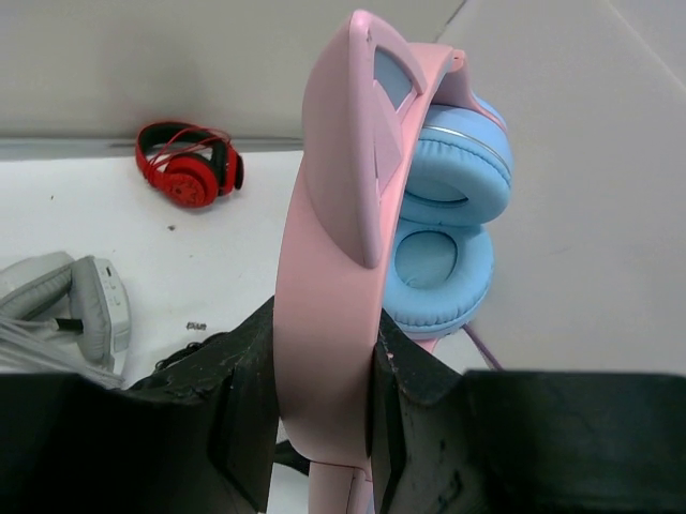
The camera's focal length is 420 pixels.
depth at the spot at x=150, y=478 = 5.2 cm.
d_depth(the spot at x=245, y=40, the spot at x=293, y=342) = 54.4 cm.
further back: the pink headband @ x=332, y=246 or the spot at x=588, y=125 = The spot at x=588, y=125.
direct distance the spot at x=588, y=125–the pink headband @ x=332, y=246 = 74.4 cm.
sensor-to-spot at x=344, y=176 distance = 10.4 cm.
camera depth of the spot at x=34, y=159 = 60.0 cm.
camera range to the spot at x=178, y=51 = 61.7 cm.
